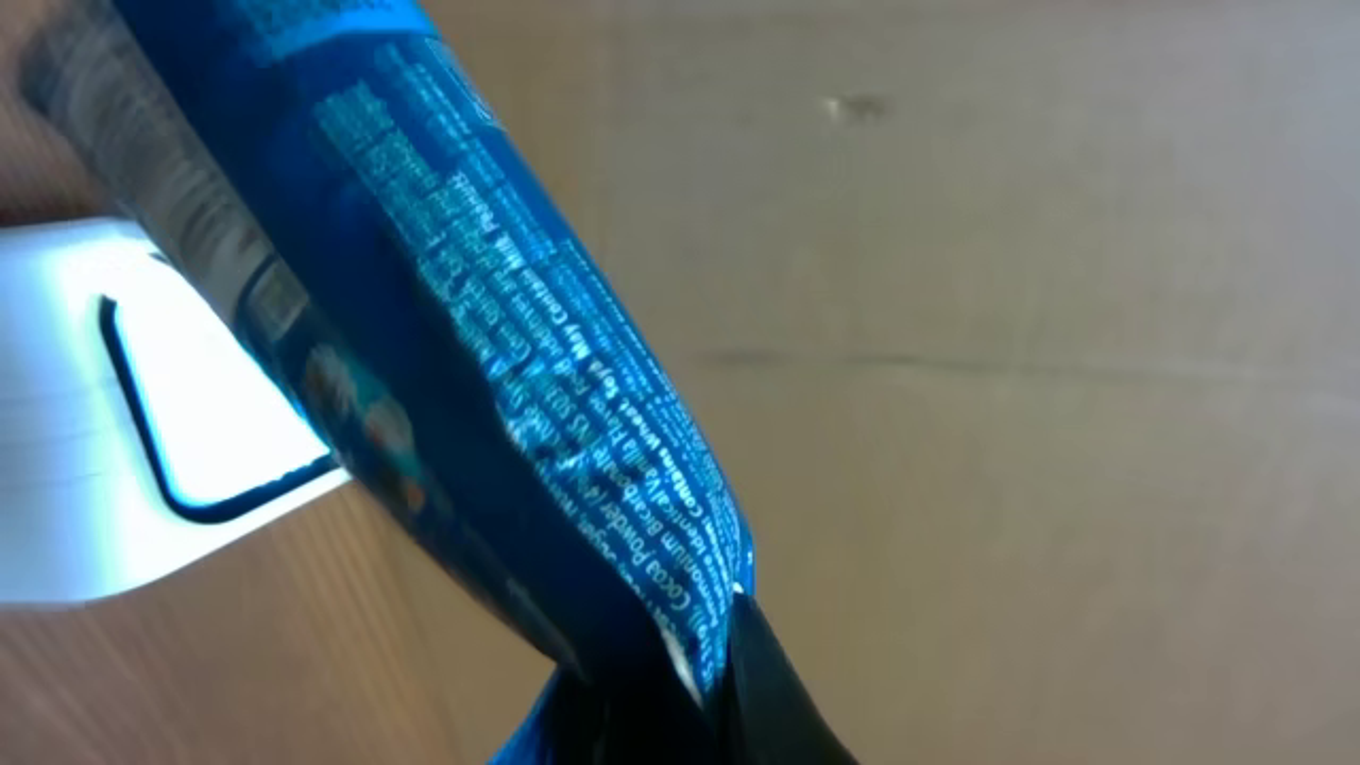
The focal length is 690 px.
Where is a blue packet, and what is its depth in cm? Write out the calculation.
Pixel: (281, 124)
Edges: (311, 422), (555, 211)
Size in pixels = sqrt((555 - 311)^2 + (422 - 211)^2) = 323 px
True size ≈ 3.9 cm
Depth = focal length * true size / size in pixels = 690 * 3.9 / 323 = 8.3 cm
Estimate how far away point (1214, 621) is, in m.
0.312
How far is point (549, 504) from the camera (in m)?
0.075
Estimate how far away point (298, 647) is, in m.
0.296
